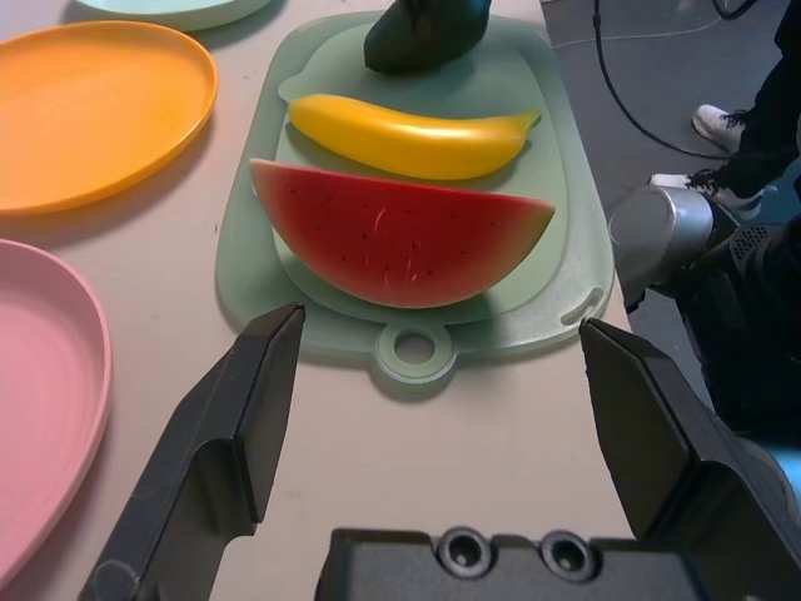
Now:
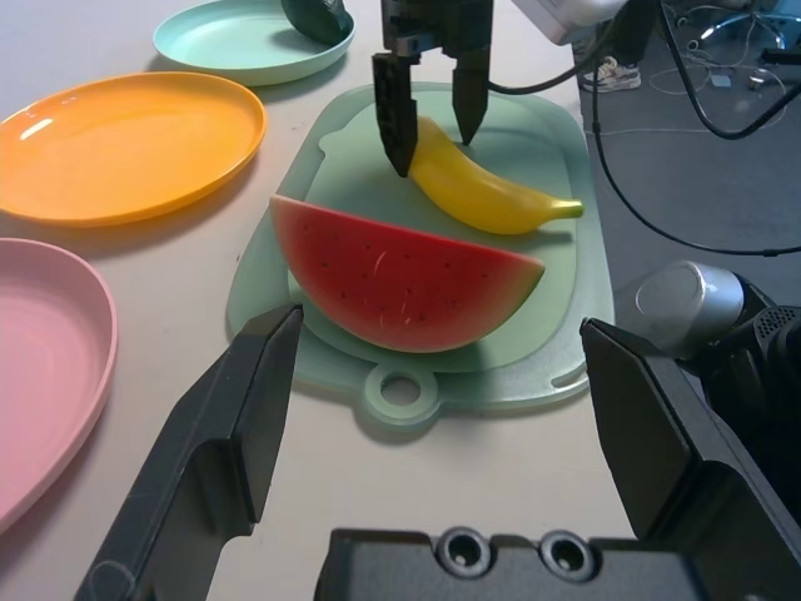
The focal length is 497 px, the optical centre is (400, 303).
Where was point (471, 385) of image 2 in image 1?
[483, 332]
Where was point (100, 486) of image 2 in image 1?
[123, 486]
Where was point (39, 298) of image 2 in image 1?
[8, 299]
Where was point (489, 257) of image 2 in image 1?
[497, 203]
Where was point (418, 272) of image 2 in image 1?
[422, 226]
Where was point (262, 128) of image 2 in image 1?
[214, 80]
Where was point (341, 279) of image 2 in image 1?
[338, 242]
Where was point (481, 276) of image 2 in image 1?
[489, 224]
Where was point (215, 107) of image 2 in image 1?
[156, 60]
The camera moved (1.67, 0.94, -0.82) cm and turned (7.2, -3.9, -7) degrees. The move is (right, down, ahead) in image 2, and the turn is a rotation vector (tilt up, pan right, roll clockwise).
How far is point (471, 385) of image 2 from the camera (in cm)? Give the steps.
Match in image 1: (483, 332)
Lens distortion: small
Without the rotation = (483, 332) rotated by (-7.2, 3.9, 7) degrees = (512, 409)
Disparity in x = 512 - 471 = 41 px
Pixels from centre = 512 - 400 = 112 px
Depth = (focal length · move right - pixels from centre · move ahead) / disparity = (497 · 1.67 - 112 · (-0.82)) / 41 = (829.99 - (-91.84)) / 41 = 921.83 / 41 = 22.5 cm
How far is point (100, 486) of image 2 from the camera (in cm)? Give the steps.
Match in image 1: (123, 486)
Lens distortion: small
Without the rotation = (123, 486) rotated by (-7.2, 3.9, 7) degrees = (129, 518)
Disparity in y = 518 - 486 = 32 px
Pixels from centre = 518 - 303 = 215 px
Depth = (focal length · move down - pixels from centre · move ahead) / disparity = (497 · 0.94 - 215 · (-0.82)) / 32 = (467.18 - (-176.3)) / 32 = 643.48 / 32 = 20.1 cm
